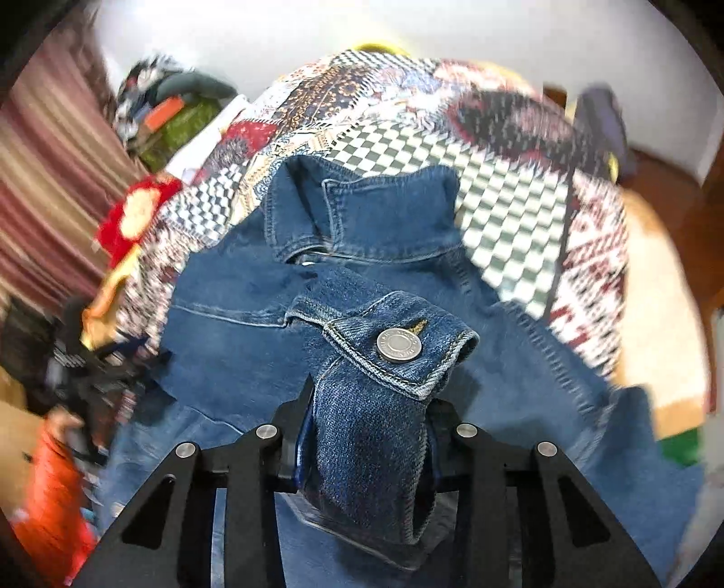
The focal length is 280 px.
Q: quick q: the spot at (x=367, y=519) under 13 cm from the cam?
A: yes
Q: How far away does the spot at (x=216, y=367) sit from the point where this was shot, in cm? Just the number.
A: 22.8
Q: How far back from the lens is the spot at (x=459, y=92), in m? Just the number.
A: 0.337
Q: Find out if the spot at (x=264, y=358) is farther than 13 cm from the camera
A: yes
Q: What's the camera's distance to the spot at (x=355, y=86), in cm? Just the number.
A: 42.7
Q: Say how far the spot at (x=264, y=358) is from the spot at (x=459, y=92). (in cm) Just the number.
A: 47.4
